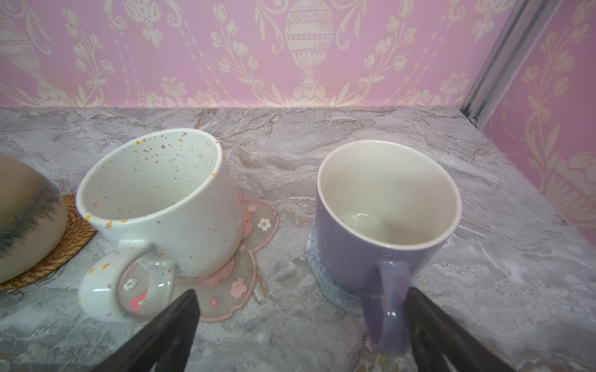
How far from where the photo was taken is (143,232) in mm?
119

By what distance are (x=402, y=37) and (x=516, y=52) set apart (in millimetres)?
178

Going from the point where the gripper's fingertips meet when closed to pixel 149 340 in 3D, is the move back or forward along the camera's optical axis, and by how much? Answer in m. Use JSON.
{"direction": "back", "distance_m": 0.026}

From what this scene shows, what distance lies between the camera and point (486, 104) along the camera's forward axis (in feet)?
1.288

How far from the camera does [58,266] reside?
19.8 cm

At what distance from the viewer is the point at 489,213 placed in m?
0.227

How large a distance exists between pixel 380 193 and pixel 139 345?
16.6 cm

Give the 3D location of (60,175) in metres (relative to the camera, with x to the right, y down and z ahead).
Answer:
(-0.332, -0.009, 0.290)

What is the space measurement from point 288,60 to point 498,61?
0.358m

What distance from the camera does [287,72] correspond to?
39.8 cm

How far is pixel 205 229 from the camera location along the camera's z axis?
14.3 centimetres

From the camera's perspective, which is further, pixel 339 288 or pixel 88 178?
pixel 339 288

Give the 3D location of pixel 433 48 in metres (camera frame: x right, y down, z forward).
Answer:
(0.234, -0.218, 0.362)

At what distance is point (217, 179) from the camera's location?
0.458 feet

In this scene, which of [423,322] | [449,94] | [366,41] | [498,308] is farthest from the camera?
[449,94]

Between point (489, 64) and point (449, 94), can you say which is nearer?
point (489, 64)

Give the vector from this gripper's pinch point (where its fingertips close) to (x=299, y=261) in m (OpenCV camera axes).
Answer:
(0.000, 0.019, 0.102)

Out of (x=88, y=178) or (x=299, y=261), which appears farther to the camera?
(x=299, y=261)

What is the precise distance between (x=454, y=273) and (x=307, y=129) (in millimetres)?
260

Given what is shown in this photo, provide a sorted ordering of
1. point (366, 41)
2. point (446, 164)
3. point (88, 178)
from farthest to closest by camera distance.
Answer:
point (366, 41) → point (446, 164) → point (88, 178)

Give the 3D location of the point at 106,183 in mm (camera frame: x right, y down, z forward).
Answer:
(-138, 0, 150)

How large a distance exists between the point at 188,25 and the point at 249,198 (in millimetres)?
318

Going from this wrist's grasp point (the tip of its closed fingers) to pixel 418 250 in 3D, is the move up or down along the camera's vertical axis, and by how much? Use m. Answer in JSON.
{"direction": "up", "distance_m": 0.020}

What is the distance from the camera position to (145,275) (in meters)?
0.191

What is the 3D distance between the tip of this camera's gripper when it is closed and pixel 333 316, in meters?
0.090

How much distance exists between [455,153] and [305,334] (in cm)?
29.7

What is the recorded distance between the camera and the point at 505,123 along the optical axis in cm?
36.5
